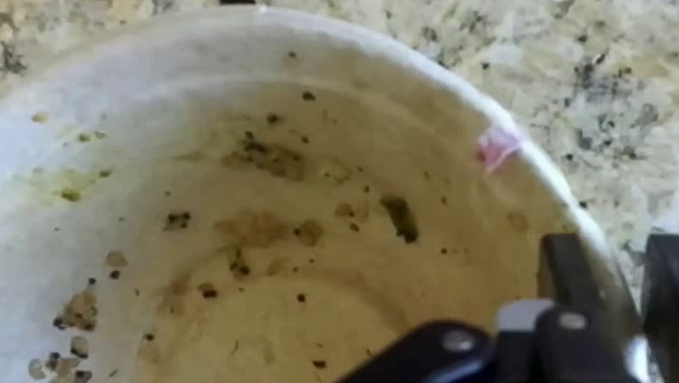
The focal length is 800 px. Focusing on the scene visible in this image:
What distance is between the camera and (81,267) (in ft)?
0.718

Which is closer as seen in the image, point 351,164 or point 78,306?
point 351,164

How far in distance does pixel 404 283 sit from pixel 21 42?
0.172 m

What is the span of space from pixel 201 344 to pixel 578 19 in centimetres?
14.8

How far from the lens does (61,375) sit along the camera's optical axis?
8.75 inches

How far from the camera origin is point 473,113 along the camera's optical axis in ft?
0.553

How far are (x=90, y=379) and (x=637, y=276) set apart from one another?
155mm

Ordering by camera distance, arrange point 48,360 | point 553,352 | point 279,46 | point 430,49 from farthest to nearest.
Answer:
point 430,49, point 48,360, point 279,46, point 553,352

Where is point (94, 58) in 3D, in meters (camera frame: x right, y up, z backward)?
(-0.052, 0.029, -0.188)

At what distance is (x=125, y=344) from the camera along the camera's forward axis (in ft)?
0.754

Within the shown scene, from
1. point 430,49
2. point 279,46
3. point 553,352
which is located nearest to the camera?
point 553,352

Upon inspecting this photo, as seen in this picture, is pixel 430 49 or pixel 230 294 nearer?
pixel 230 294

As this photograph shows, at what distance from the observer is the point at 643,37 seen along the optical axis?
0.771 feet

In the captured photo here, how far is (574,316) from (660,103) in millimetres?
130

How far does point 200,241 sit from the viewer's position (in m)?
0.227

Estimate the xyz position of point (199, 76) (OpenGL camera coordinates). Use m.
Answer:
(-0.031, 0.026, -0.192)

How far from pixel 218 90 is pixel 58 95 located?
0.111ft

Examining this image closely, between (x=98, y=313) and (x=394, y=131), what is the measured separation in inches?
3.81

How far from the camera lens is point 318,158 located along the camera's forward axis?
0.204 m

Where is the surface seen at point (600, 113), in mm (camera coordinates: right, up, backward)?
(79, 24, -235)

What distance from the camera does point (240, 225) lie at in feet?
0.734

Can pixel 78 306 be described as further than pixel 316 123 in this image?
Yes

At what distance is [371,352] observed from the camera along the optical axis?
0.226 metres
